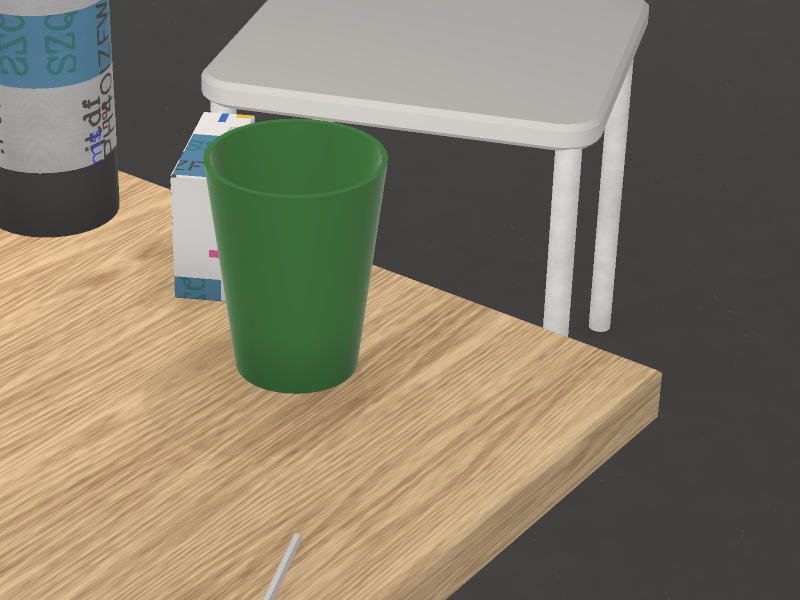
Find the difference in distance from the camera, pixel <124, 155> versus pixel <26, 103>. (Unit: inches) 76.2
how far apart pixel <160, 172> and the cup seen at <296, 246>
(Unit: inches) 81.3
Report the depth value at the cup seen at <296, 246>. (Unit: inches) 35.5
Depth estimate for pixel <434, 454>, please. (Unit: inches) 35.9
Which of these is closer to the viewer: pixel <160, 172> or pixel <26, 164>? pixel <26, 164>
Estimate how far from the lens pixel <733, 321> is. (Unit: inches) 101.7
